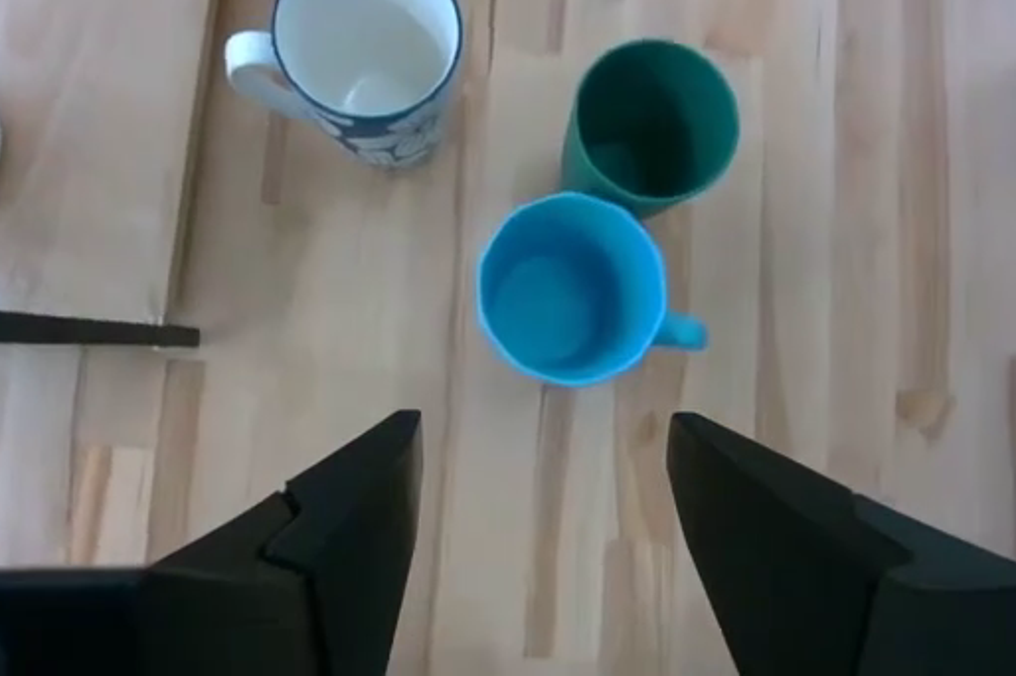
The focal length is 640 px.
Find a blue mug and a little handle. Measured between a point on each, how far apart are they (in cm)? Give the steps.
Blue mug: at (570, 273), depth ≈ 38.2 cm
Little handle: at (250, 46), depth ≈ 28.8 cm
Gap in the image plane ≈ 18.3 cm
Depth gap = 38.2 - 28.8 = 9.4 cm
Total distance = sqrt(gap in the image plane^2 + depth gap^2) = sqrt(18.3^2 + 9.4^2) = 20.6 cm
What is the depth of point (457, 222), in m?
0.39
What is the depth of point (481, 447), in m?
0.38
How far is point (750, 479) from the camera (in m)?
0.08
